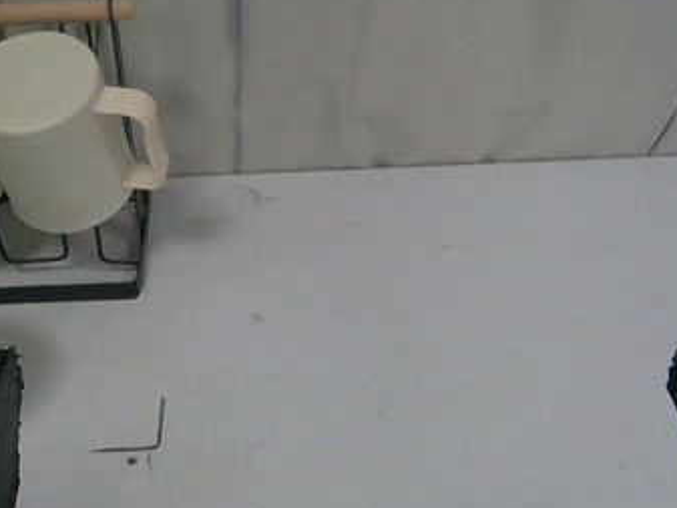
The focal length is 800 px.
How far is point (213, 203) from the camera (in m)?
0.613
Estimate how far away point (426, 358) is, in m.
0.467
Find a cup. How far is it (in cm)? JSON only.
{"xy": [45, 115], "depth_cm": 41.4}
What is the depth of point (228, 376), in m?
0.457
